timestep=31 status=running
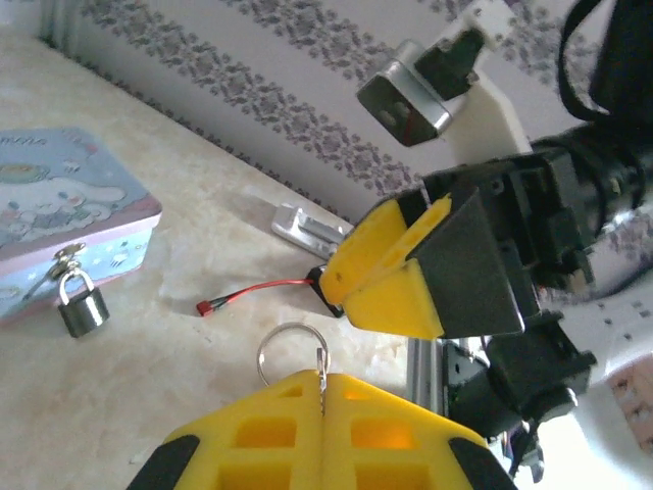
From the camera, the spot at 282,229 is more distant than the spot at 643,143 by 33.8 centimetres.
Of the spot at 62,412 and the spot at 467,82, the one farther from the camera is the spot at 62,412.
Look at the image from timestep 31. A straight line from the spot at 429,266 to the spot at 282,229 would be 39.0 centimetres long.
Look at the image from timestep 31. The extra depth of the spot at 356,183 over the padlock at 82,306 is 37.6 centimetres.
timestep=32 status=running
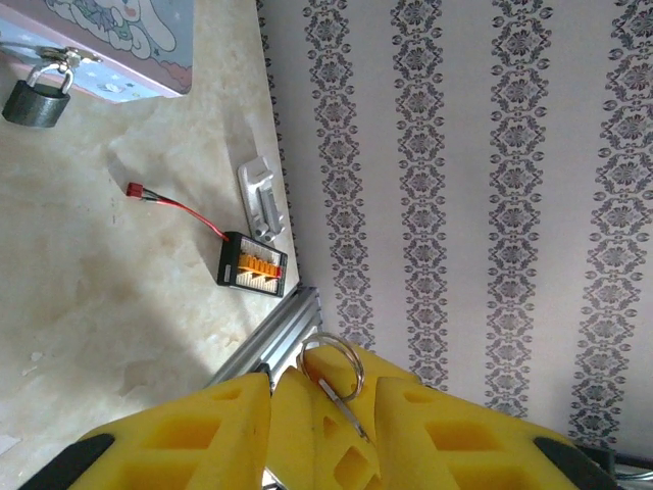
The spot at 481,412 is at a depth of 7.2 centimetres.
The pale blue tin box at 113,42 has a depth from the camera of 25.3 centimetres.
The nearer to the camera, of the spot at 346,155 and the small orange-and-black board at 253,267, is the small orange-and-black board at 253,267.
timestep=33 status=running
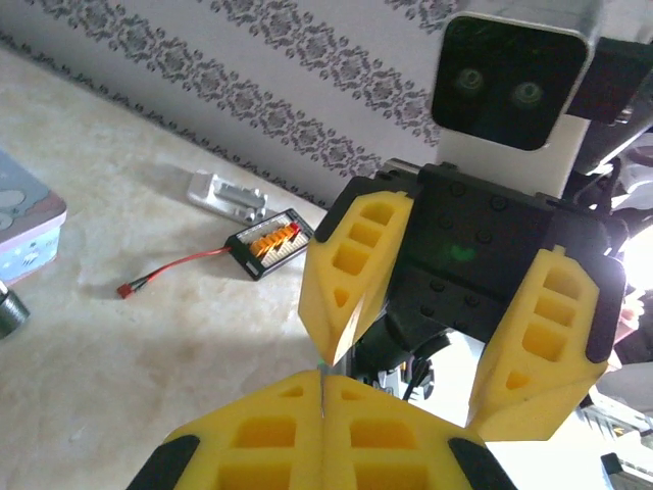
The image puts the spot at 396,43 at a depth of 57.5 centimetres.
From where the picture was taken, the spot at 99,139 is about 53.6 centimetres away.
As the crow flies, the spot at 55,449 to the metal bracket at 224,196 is 35.3 centimetres.
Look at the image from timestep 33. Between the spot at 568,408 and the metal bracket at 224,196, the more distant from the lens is the metal bracket at 224,196.
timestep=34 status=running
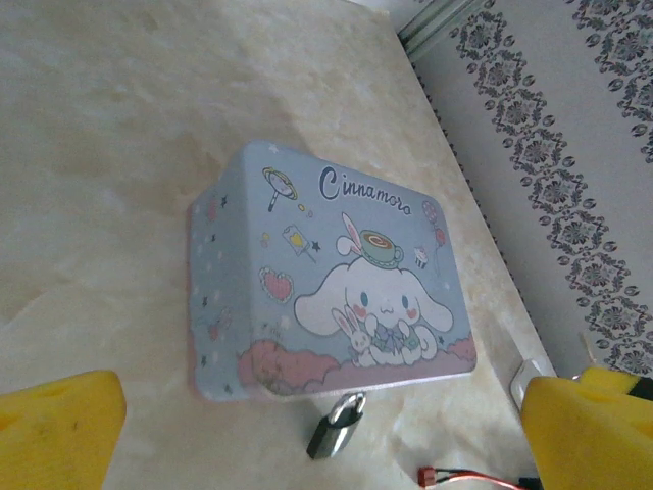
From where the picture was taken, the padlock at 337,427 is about 23.7 centimetres away.
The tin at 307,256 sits 20.3 centimetres from the camera.
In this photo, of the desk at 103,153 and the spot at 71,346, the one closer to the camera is the spot at 71,346.
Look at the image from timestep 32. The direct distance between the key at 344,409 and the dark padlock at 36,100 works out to 27.7 centimetres.
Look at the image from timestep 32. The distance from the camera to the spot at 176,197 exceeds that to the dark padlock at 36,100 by 15.6 centimetres.
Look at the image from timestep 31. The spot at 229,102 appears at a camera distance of 66.1 centimetres.
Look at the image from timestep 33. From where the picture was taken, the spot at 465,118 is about 13.6 centimetres away.
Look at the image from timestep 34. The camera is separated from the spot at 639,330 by 49.8 centimetres.
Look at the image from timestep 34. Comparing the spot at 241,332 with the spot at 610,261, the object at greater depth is the spot at 610,261.
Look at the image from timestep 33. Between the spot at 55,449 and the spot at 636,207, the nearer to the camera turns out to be the spot at 55,449.
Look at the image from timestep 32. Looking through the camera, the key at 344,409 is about 12.0 centimetres away.
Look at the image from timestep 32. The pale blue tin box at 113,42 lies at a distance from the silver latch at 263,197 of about 30.1 centimetres.
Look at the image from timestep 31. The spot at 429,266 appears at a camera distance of 14.9 centimetres.
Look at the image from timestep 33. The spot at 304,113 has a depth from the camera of 65.9 centimetres.
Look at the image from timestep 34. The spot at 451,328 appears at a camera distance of 26.3 centimetres.
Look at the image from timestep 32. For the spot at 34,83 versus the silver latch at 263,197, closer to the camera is the spot at 34,83.
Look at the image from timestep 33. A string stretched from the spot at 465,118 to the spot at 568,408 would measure 9.5 centimetres.
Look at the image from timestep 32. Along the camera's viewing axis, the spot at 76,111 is 30.9 centimetres out.
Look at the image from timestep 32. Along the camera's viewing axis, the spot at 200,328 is 45.3 centimetres out.
